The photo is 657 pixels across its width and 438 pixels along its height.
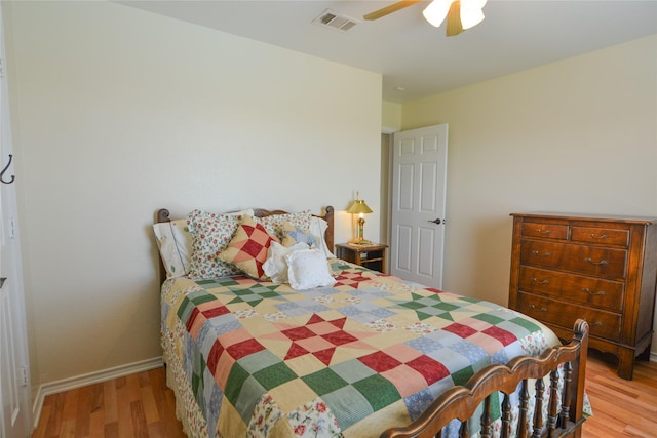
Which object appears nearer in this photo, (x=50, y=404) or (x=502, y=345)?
(x=502, y=345)

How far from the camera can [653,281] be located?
98.3 inches

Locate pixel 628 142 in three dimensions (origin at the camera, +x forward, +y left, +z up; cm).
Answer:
(266, -236, 61)

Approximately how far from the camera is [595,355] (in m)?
2.70

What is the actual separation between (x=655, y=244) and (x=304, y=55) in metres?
3.07

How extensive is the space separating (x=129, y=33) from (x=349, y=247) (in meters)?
2.36

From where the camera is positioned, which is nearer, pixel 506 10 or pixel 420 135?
pixel 506 10

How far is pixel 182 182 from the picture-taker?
98.2 inches

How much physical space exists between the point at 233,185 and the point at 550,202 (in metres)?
2.85

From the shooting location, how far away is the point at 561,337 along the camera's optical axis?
2691 millimetres

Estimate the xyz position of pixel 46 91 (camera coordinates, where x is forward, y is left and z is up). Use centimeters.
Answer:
(205, 170, 77)

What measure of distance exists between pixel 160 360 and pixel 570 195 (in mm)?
3636

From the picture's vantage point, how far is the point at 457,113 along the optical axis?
387 cm

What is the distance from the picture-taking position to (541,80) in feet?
10.3

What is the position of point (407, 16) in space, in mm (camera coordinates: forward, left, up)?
(2305, -535, 1377)

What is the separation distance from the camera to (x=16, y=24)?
6.45 feet

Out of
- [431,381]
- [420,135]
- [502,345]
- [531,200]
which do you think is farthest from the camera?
[420,135]

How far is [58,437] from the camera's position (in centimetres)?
175

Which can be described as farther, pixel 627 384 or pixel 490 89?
pixel 490 89

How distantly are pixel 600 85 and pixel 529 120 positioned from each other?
574 millimetres

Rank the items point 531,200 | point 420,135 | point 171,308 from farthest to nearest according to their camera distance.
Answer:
1. point 420,135
2. point 531,200
3. point 171,308

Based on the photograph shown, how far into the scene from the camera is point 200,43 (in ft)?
8.23

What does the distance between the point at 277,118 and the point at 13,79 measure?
1.67m
